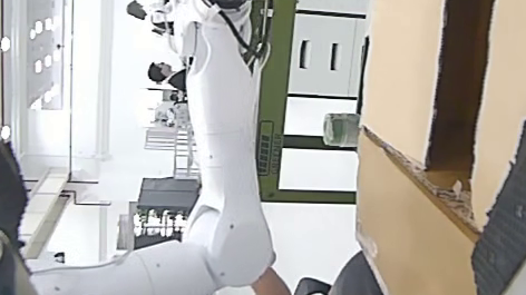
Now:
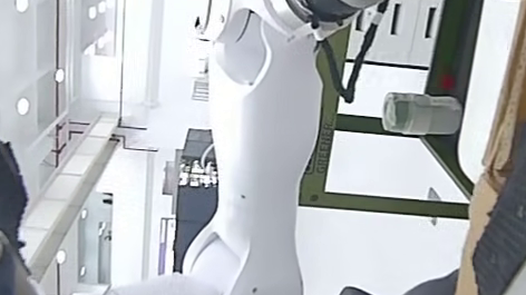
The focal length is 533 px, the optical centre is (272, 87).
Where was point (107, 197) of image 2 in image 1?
[59, 256]
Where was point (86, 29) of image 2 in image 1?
[32, 84]
